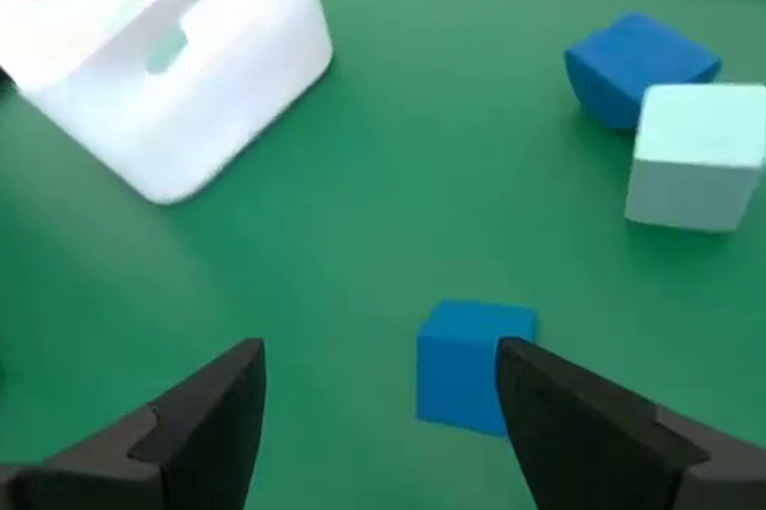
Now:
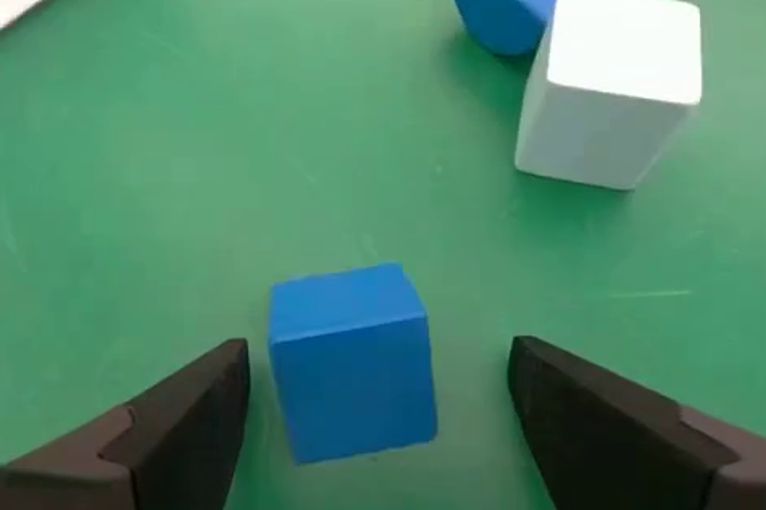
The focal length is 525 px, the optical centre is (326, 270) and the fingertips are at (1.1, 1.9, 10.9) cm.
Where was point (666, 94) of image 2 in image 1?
[739, 161]
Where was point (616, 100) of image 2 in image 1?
[696, 168]
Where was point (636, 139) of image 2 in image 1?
[720, 196]
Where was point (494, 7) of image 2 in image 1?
[603, 95]
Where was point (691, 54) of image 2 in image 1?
[760, 127]
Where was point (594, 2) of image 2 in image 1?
[677, 95]
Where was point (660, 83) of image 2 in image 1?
[732, 153]
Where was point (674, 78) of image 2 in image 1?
[744, 148]
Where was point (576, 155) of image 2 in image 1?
[675, 208]
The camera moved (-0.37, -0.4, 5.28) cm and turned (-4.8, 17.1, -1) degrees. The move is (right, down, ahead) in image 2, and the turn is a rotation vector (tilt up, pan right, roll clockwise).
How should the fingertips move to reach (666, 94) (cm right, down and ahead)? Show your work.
Same point in image 1: (739, 161)
Lens distortion: small
Without the rotation = (739, 161) rotated by (4.8, -17.1, 1) degrees = (535, 140)
Shift in x = 535 - 666 = -131 px
Pixels from centre = 535 - 326 = 209 px
Depth = (focal length * move right - pixels from centre * move ahead) / shift = (525 * (-0.37) - 209 * 5.28) / (-131) = (-194.25 - 1103.52) / (-131) = -1297.77 / (-131) = 9.9 cm
Right of the camera = (x - centre x) * depth / focal length = (666 - 326) * 9.9 / 525 = 6.4 cm
Down from the camera = (y - centre y) * depth / focal length = (94 - 270) * 9.9 / 525 = -3.3 cm
From the fingertips = (right, down, depth) - fingertips = (6.4, -3.3, 9.9) - (1.1, 1.9, 10.9) = (5.3, -5.2, -1.0) cm
If I closed now, would that point be between the fingertips? no
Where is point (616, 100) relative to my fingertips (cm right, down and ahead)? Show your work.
Same point in image 1: (696, 168)
Lens distortion: small
Without the rotation = (696, 168) rotated by (4.8, -17.1, 1) degrees = (503, 144)
Shift in x = 503 - 616 = -113 px
Pixels from centre = 503 - 326 = 177 px
Depth = (focal length * move right - pixels from centre * move ahead) / shift = (525 * (-0.37) - 177 * 5.28) / (-113) = (-194.25 - 934.56) / (-113) = -1128.81 / (-113) = 10.0 cm
Right of the camera = (x - centre x) * depth / focal length = (616 - 326) * 10.0 / 525 = 5.5 cm
Down from the camera = (y - centre y) * depth / focal length = (100 - 270) * 10.0 / 525 = -3.2 cm
From the fingertips = (right, down, depth) - fingertips = (5.5, -3.2, 10.0) - (1.1, 1.9, 10.9) = (4.4, -5.1, -0.9) cm
If I closed now, would that point be between the fingertips? no
